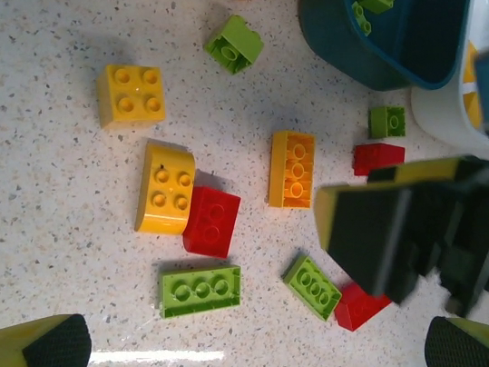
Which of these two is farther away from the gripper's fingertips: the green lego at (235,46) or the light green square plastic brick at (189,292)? green lego
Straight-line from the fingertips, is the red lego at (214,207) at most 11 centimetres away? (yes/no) No.
